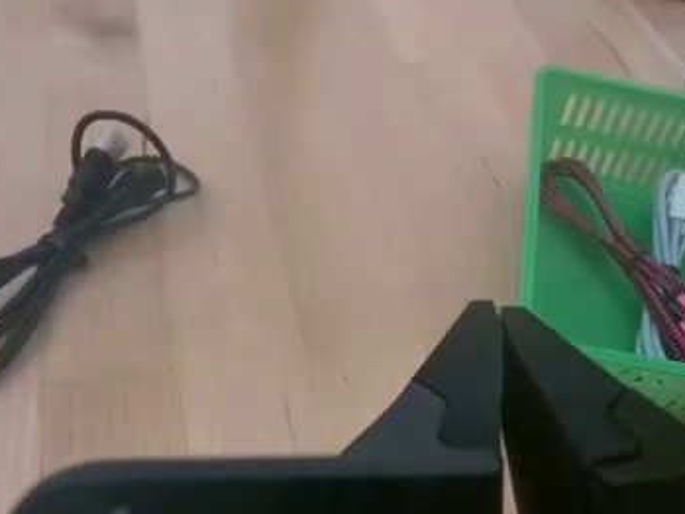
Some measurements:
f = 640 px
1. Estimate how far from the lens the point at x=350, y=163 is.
323 mm
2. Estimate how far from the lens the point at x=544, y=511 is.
69 mm
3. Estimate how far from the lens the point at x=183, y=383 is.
251 mm
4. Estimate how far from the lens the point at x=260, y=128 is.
337 mm
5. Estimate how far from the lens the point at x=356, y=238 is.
294 mm
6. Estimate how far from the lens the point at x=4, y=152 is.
320 mm
